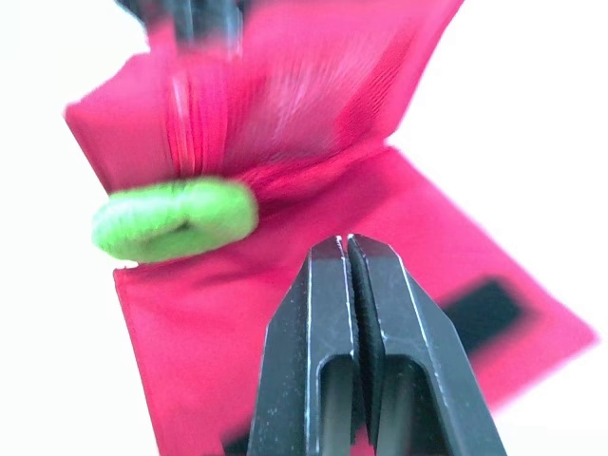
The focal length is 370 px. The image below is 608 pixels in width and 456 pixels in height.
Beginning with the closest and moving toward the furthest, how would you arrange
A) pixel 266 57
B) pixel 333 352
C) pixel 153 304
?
pixel 333 352 → pixel 266 57 → pixel 153 304

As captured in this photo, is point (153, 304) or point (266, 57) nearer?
point (266, 57)

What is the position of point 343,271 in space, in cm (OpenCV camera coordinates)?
(0.7, 0.9, 7.3)

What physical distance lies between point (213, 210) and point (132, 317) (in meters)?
0.058

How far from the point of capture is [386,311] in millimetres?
63

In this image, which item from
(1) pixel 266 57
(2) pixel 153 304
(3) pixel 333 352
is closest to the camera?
(3) pixel 333 352

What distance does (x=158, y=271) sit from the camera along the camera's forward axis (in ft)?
0.467

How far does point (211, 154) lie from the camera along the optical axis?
112 millimetres

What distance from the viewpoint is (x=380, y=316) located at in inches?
2.43

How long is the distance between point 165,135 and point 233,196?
0.027m

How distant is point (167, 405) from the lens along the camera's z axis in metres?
0.119

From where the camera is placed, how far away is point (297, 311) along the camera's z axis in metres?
0.067

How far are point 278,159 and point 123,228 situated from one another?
0.172ft

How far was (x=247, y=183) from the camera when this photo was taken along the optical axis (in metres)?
0.125

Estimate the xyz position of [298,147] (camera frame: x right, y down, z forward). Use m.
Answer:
(-0.002, -0.026, 0.124)

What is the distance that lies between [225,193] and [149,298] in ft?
0.175

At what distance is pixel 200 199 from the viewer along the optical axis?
0.370 feet

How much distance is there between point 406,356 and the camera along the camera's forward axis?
5.6cm

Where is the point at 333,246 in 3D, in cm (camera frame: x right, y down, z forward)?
(0.6, 0.5, 8.3)

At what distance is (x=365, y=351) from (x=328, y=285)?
0.043 ft

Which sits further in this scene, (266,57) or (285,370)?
(266,57)
